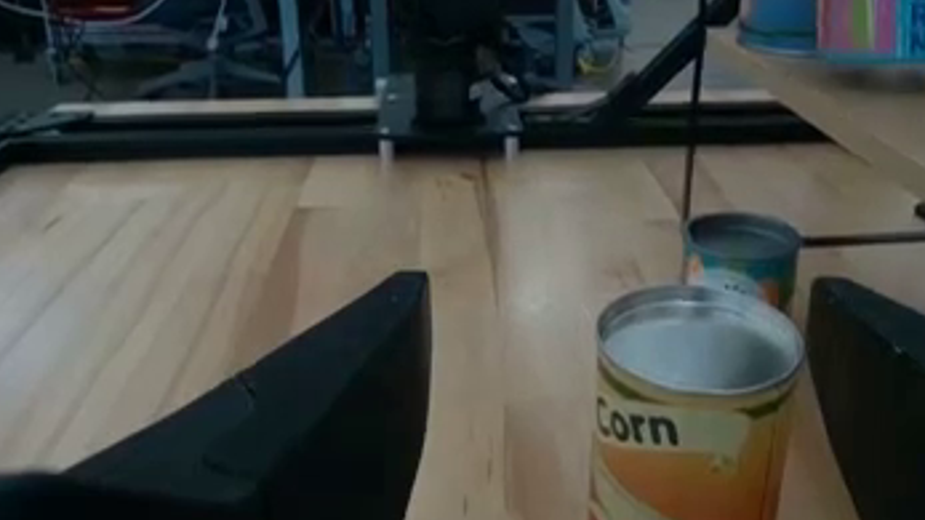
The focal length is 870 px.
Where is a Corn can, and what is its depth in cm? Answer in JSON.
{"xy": [691, 460], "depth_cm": 26.7}
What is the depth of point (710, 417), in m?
0.263
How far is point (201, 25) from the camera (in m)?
3.501
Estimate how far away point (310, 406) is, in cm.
6.9
